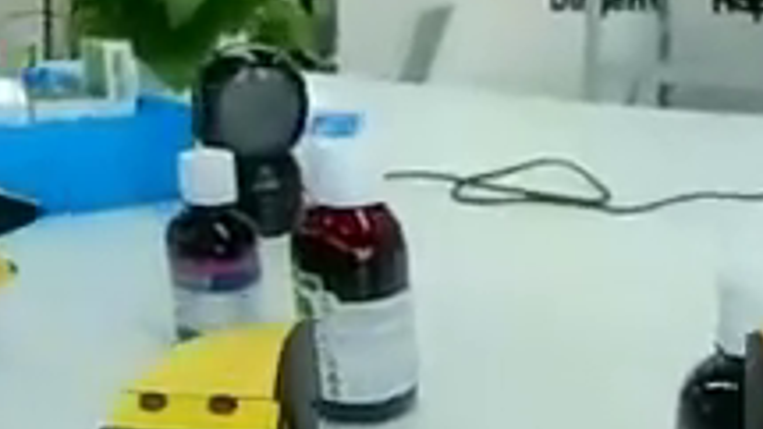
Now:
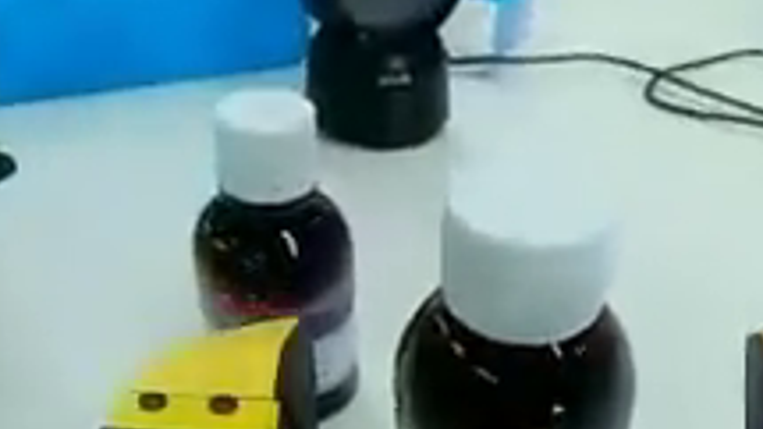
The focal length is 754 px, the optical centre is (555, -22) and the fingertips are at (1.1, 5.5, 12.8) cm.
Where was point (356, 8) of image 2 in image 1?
[232, 137]
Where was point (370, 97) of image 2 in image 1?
[249, 200]
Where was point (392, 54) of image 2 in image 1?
[261, 166]
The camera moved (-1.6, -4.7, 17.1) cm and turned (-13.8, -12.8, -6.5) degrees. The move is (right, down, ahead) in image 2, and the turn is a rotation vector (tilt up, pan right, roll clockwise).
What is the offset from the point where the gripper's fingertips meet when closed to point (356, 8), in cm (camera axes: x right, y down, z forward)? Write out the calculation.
Same point in image 1: (232, 137)
Lens distortion: too large to triangulate
Depth by eye: about 36.7 cm
Right of the camera: about -9.9 cm
Down from the camera: about 1.5 cm
From the fingertips = (right, down, depth) - fingertips = (-9.9, 1.5, 36.7) - (1.1, 5.5, 12.8) = (-11.0, -4.0, 23.9) cm
If I closed now, would that point be between the fingertips? no
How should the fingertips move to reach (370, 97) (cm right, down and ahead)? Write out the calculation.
Same point in image 1: (249, 200)
Lens distortion: too large to triangulate
Depth by eye: about 37.1 cm
Right of the camera: about -9.4 cm
Down from the camera: about 6.0 cm
From the fingertips = (right, down, depth) - fingertips = (-9.4, 6.0, 37.1) - (1.1, 5.5, 12.8) = (-10.5, 0.5, 24.3) cm
If I closed now, would that point be between the fingertips? no
